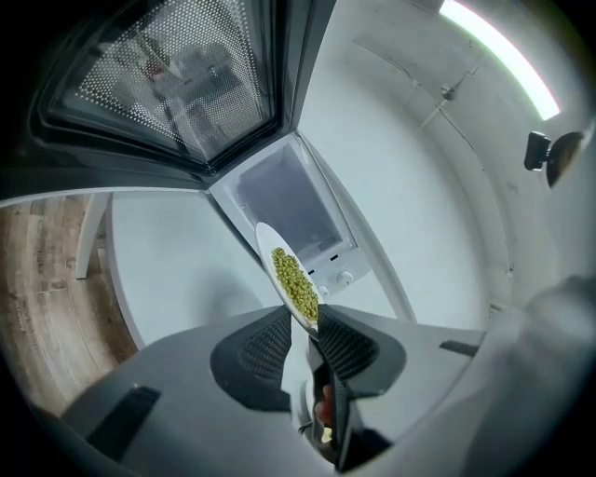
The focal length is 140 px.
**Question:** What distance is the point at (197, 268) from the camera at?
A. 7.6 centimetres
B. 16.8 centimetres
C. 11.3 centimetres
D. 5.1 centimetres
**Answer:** B. 16.8 centimetres

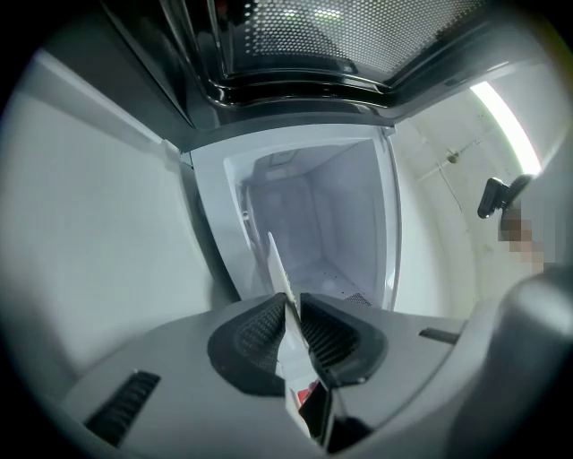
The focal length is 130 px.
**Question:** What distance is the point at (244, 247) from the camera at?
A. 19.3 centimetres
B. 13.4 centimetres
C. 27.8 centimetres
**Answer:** B. 13.4 centimetres

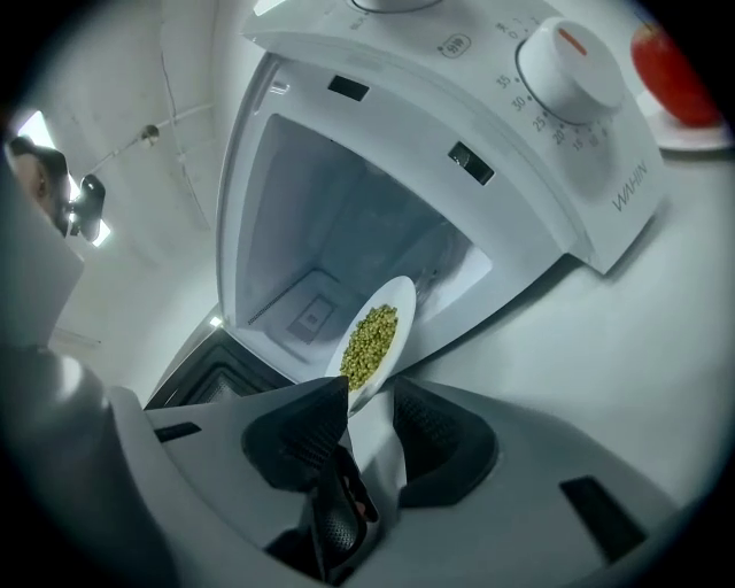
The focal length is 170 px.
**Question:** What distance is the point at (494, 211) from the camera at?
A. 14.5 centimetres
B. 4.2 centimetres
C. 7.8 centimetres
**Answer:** C. 7.8 centimetres

